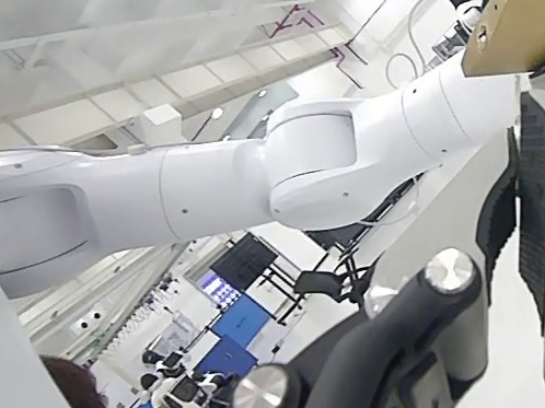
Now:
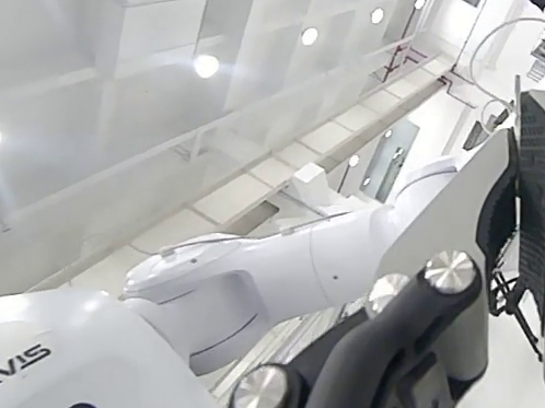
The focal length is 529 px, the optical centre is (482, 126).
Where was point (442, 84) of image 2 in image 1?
[333, 56]
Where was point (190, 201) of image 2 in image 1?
[13, 116]
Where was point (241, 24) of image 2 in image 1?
out of view
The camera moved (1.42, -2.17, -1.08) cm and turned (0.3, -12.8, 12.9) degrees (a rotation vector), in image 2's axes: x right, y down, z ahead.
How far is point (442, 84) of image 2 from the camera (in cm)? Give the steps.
Match in image 1: (333, 56)
Lens distortion: small
Without the rotation = (333, 56) rotated by (-0.3, 12.8, -12.9) degrees = (443, 82)
Parallax in y = 82 − 84 = -2 px, too small to triangulate
Estimated depth ≈ 656.1 cm
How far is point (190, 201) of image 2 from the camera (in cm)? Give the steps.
Match in image 1: (13, 116)
Lens distortion: too large to triangulate
Estimated depth ≈ 502.1 cm
